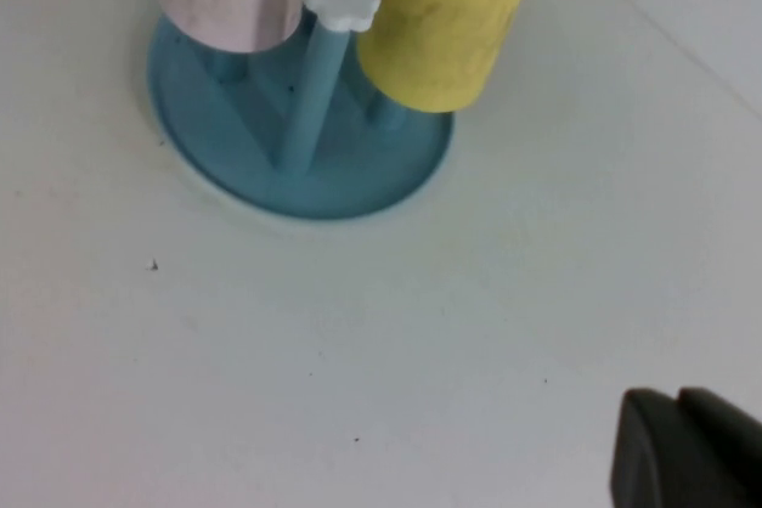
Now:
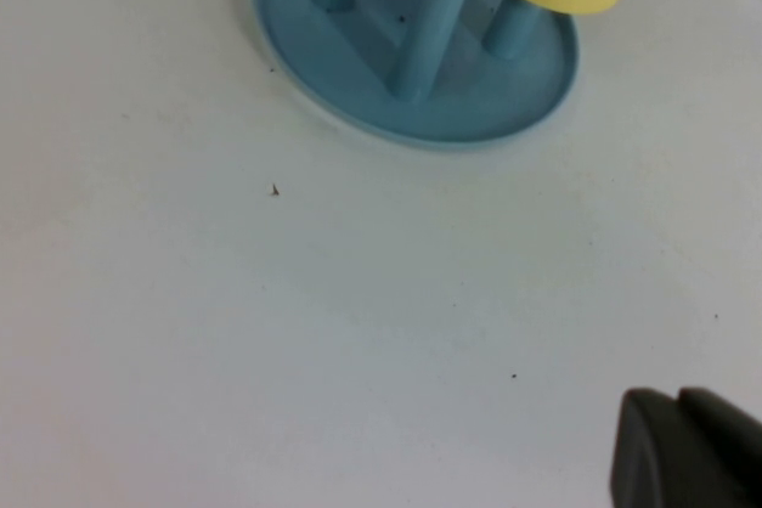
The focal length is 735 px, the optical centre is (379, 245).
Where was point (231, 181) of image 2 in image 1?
[113, 256]
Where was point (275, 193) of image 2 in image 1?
[153, 268]
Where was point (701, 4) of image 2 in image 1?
[582, 70]
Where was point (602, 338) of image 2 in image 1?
[440, 401]
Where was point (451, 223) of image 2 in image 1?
[317, 294]
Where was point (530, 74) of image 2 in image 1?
[408, 146]
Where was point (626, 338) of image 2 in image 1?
[462, 401]
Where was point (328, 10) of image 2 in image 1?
[221, 81]
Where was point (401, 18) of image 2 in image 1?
[291, 88]
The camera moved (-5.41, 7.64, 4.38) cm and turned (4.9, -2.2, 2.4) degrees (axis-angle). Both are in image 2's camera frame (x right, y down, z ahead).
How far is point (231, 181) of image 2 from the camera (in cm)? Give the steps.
Same point in image 1: (113, 256)
Lens distortion: small
Without the rotation = (113, 256) rotated by (-4.9, 2.2, -2.4) degrees = (145, 329)
Shift in y = 329 − 181 = 148 px
Pixels from centre = 329 − 245 = 84 px
Depth = (focal length × move down − pixels from centre × move ahead) / shift = (735 × 7.64 − 84 × 4.38) / 148 = (5615.4 − 367.92) / 148 = 5247.48 / 148 = 35.5 cm
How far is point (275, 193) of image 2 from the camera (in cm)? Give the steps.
Same point in image 1: (153, 268)
Lens distortion: small
Without the rotation = (153, 268) rotated by (-4.9, 2.2, -2.4) degrees = (185, 339)
Shift in y = 339 − 193 = 146 px
Pixels from centre = 339 − 245 = 94 px
Depth = (focal length × move down − pixels from centre × move ahead) / shift = (735 × 7.64 − 94 × 4.38) / 146 = (5615.4 − 411.72) / 146 = 5203.68 / 146 = 35.6 cm
